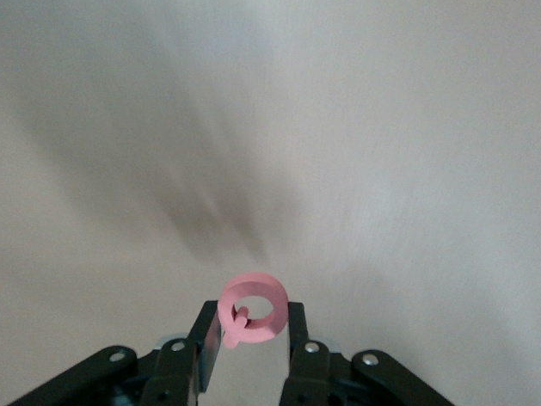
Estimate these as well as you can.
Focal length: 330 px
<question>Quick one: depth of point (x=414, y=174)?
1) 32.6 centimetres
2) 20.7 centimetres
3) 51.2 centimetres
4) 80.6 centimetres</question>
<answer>2)</answer>
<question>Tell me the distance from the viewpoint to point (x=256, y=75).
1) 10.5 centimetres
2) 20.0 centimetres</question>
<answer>2)</answer>
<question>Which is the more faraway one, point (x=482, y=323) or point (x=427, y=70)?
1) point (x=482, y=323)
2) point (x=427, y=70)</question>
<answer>1)</answer>
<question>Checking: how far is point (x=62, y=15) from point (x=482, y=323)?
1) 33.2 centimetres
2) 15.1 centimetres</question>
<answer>1)</answer>
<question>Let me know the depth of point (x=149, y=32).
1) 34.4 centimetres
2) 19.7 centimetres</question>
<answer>2)</answer>
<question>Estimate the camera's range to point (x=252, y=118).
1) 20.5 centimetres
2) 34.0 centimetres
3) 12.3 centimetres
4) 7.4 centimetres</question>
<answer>1)</answer>
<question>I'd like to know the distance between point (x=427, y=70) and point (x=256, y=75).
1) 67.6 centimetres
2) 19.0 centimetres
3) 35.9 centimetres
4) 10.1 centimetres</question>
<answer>4)</answer>
